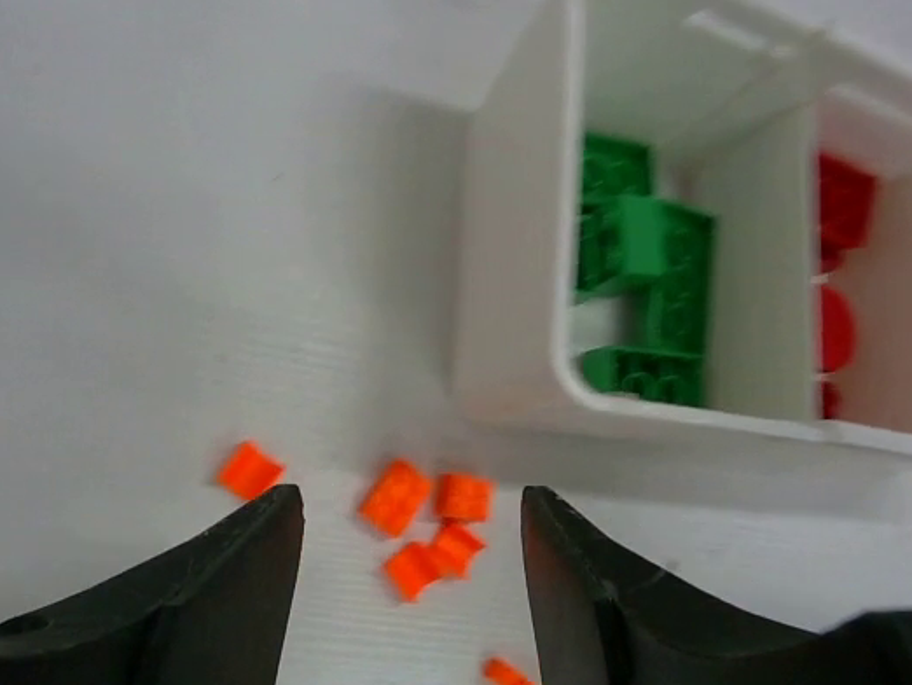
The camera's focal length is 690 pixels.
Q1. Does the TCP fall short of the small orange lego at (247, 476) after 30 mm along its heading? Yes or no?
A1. yes

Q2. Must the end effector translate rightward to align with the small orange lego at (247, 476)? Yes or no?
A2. no

